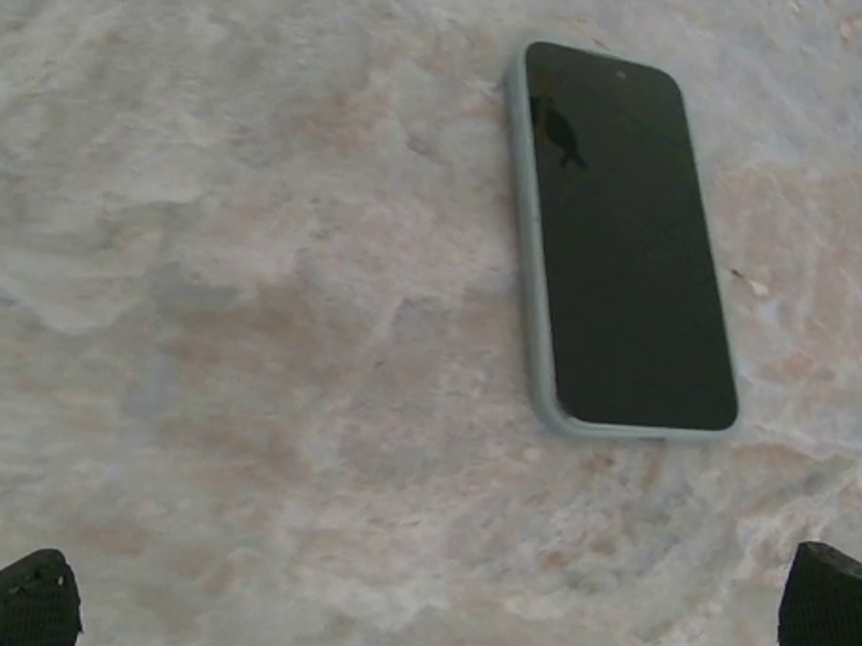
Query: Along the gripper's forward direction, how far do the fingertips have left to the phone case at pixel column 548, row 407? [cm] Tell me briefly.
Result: The phone case at pixel column 548, row 407: 11.9 cm.
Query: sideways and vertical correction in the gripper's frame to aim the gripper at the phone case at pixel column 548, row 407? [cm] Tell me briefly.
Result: It's 3.7 cm to the right and 4.9 cm down.
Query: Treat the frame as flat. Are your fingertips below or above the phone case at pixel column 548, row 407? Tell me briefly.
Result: The fingertips appear below the phone case at pixel column 548, row 407 in the frame.
